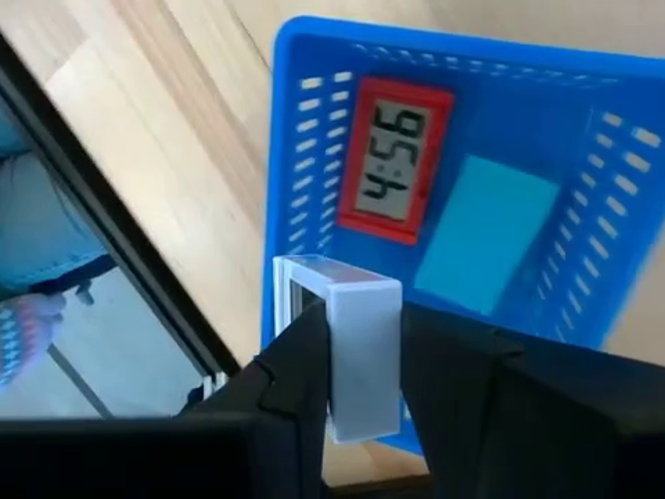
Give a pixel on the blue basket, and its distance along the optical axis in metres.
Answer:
(658, 167), 0.118 metres

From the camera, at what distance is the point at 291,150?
0.492ft

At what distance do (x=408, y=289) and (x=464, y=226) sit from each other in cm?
4.9

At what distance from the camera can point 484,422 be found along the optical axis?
0.06 m

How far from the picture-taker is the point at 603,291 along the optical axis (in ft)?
0.45

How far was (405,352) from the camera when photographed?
0.312 feet

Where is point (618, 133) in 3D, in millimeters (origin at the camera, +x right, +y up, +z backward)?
(90, 36, -142)

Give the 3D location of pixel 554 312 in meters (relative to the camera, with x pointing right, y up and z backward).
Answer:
(0.082, -0.023, -0.168)

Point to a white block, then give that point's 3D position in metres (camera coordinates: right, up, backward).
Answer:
[360,348], at (0.006, -0.020, -0.092)

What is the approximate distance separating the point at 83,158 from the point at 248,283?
115 millimetres

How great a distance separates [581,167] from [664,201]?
5.3cm

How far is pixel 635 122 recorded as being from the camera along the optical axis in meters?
0.13

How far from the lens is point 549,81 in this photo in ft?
0.51

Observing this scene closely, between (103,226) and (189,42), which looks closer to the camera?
(189,42)

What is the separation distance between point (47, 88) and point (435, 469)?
259mm

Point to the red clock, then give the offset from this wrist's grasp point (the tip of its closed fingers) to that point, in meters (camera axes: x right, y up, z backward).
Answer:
(388, 160), offset (0.014, 0.054, -0.073)

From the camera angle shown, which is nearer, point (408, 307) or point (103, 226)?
point (408, 307)

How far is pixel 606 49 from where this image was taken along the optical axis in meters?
0.15

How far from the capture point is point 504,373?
0.06 meters

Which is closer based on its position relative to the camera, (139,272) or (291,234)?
(291,234)
